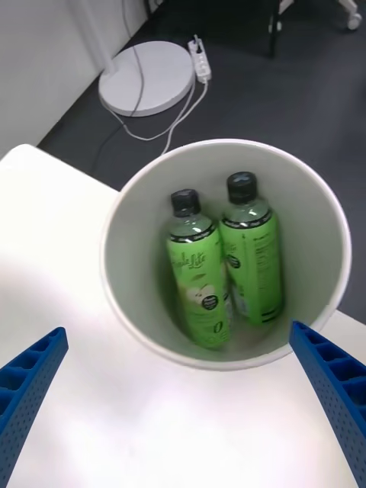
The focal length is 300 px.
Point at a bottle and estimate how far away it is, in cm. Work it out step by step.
Pixel: (198, 276)
Endpoints: (173, 274), (225, 265)
Span in pixels = √((225 − 173)² + (274 − 265)²) = 53 px
Actual span ≈ 6.2 cm
Distance from the camera = focal length × actual span / span in pixels = 300 × 6.2 / 53 = 35.1 cm
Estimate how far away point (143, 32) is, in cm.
195.6
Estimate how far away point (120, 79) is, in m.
1.721
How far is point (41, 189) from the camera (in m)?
0.605
